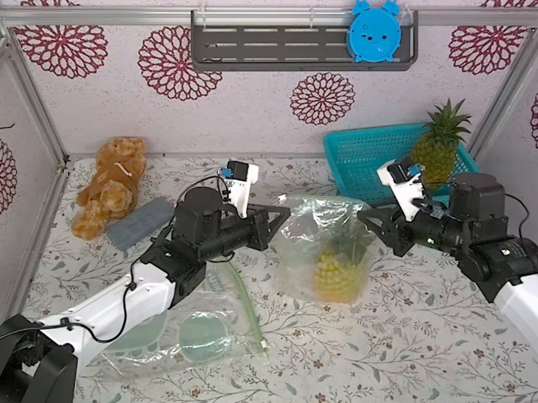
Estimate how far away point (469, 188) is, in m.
0.576
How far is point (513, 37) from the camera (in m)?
1.012
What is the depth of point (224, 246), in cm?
69.0
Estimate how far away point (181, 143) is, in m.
1.258
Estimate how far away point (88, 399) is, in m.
0.831
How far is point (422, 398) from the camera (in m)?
0.831
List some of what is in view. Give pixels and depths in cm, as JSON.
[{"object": "clear zip-top bag green seal", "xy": [222, 321], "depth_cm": 91.8}, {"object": "tan teddy bear", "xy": [109, 195], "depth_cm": 94.6}, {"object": "grey glasses case", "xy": [129, 230], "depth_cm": 103.8}, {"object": "blue alarm clock", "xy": [374, 29], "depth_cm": 90.4}]
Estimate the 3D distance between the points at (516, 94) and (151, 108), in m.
0.932
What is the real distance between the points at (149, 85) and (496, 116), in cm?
90.5
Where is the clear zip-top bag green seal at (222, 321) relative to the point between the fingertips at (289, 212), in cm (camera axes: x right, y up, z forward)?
-12.9, -23.6, 13.5
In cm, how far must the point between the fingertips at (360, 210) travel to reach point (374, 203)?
2.6
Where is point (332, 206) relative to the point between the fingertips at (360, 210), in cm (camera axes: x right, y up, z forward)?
-4.8, 0.7, 0.7
